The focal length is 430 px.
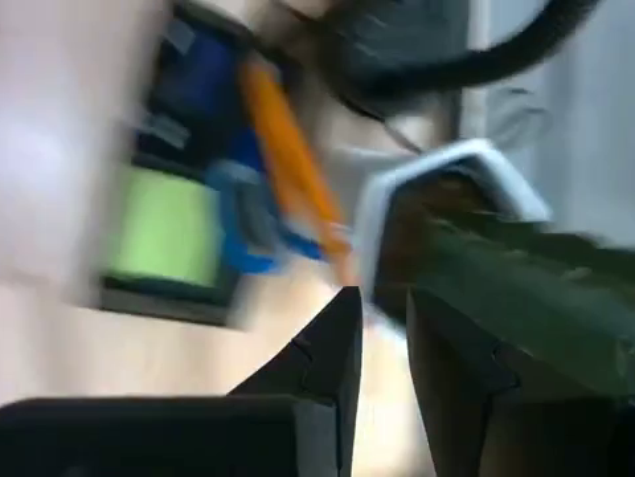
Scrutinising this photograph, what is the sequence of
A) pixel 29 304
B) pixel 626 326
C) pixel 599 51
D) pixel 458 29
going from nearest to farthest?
pixel 626 326 → pixel 29 304 → pixel 458 29 → pixel 599 51

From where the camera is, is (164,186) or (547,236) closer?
(547,236)

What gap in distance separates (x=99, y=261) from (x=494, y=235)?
0.877 feet

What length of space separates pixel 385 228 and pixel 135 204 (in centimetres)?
17.9

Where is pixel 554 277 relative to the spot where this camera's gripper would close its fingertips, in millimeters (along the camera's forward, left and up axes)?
(61, -78, 2)

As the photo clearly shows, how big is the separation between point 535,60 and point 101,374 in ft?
1.18

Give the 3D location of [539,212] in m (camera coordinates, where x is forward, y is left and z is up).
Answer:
(0.286, -0.153, 0.018)

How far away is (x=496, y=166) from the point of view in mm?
259

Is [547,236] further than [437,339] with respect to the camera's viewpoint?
Yes

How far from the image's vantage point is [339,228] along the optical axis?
22.6cm

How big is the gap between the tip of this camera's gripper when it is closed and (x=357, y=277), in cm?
13.3

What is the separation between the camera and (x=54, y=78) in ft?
0.95

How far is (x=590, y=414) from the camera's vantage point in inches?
1.40

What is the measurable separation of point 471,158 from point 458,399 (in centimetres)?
21.4

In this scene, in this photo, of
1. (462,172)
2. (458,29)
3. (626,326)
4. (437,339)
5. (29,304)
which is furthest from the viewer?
(458,29)

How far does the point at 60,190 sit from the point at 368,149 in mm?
235

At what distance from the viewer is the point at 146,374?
35.3cm

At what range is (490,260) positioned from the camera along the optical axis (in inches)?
7.89

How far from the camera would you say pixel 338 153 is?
1.202 feet

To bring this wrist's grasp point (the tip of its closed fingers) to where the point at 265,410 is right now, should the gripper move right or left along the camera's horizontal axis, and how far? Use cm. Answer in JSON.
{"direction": "left", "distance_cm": 2.3}

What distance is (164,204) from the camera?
322 millimetres

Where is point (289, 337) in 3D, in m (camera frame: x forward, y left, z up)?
(0.391, 0.025, -0.088)

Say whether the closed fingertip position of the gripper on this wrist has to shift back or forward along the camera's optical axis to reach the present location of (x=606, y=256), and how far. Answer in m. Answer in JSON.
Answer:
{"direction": "forward", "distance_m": 0.058}

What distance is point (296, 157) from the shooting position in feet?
0.82

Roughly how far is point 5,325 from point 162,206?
13.0 cm

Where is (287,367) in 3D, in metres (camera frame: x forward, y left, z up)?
(0.067, 0.004, -0.020)

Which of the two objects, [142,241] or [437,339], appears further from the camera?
[142,241]
